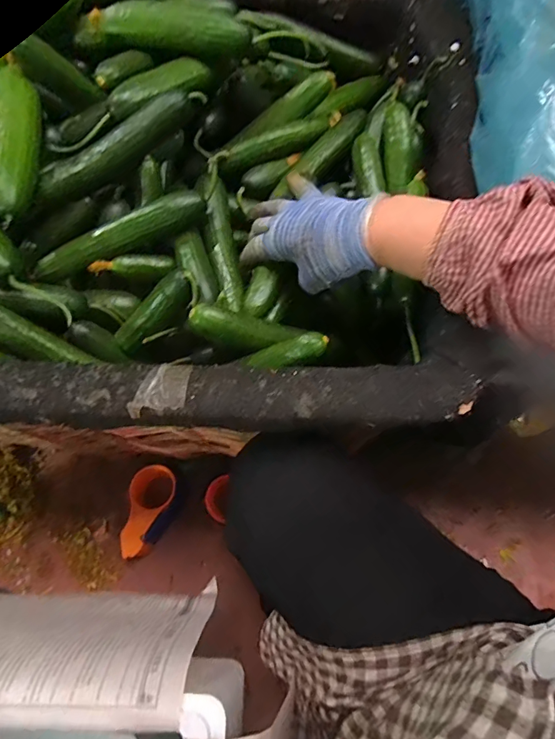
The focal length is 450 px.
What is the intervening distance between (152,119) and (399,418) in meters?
0.375

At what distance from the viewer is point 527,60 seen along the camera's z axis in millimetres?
400

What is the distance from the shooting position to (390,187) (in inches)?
20.37

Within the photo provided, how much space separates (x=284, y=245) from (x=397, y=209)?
101 millimetres

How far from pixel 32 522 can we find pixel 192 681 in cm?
57.8

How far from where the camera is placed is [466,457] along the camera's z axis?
0.820m

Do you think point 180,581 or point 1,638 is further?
point 180,581

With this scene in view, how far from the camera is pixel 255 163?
0.535 metres

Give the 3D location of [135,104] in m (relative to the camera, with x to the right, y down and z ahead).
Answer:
(-0.142, -0.264, 0.456)

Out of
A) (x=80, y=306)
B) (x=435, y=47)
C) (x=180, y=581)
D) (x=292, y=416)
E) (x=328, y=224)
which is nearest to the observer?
(x=292, y=416)

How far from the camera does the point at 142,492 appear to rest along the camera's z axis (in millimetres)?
757

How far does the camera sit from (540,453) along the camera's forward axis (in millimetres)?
849

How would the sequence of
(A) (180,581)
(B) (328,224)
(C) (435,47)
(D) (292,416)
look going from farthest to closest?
(A) (180,581) > (C) (435,47) > (B) (328,224) > (D) (292,416)

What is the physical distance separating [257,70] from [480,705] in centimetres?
61.7

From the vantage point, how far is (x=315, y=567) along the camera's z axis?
448 millimetres

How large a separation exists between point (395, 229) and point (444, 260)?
0.047m

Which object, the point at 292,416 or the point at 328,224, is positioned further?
the point at 328,224

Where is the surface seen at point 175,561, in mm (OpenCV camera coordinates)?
(-183, 344, 787)

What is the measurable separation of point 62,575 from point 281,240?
0.726 m

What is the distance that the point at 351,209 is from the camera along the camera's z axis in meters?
0.382

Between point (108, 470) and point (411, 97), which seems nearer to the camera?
point (411, 97)

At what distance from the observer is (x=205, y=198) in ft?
1.529

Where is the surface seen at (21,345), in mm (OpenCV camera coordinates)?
(-233, -22, 407)
